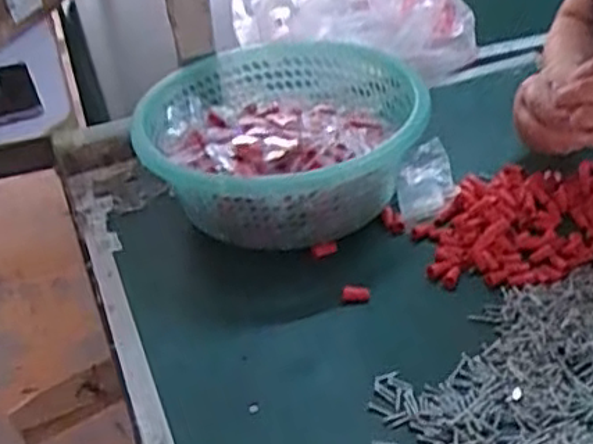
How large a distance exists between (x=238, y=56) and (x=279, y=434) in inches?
16.78

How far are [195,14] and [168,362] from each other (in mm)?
397

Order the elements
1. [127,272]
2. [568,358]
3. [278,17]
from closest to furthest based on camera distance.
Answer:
[568,358], [127,272], [278,17]

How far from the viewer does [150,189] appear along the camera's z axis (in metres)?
0.862

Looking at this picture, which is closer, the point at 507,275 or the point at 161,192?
the point at 507,275

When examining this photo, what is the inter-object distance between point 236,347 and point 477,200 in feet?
0.887

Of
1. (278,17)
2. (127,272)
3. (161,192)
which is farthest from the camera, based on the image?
(278,17)

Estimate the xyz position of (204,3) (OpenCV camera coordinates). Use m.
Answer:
(-0.097, -0.231, 0.862)

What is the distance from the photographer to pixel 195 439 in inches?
22.77

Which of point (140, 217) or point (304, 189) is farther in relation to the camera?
point (140, 217)

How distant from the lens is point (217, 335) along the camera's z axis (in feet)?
2.196

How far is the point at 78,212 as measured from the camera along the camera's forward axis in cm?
82.1

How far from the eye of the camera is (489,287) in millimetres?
677

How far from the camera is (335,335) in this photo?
0.658m

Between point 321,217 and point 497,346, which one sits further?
point 321,217

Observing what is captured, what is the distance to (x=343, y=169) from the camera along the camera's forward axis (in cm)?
68.1

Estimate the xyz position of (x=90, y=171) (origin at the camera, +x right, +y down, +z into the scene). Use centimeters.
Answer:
(-23.0, -5.6, 90.6)

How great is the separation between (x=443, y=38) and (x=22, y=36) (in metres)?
0.627

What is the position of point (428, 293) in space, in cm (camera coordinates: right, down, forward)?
(11.2, 6.1, 68.1)

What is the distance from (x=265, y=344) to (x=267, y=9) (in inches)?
21.15

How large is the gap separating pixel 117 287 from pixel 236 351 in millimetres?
153

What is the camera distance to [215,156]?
71.8 centimetres

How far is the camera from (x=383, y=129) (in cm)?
79.5
